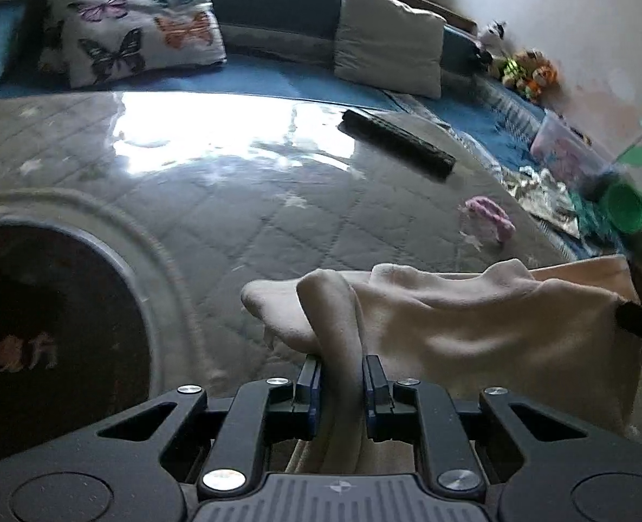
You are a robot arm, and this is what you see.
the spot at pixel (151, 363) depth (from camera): 21.2 cm
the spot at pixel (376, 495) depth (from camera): 5.7 cm
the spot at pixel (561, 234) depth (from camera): 123.1 cm
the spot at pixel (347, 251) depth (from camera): 33.0 cm
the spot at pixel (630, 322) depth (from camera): 19.0 cm
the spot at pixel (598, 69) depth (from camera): 147.7 cm
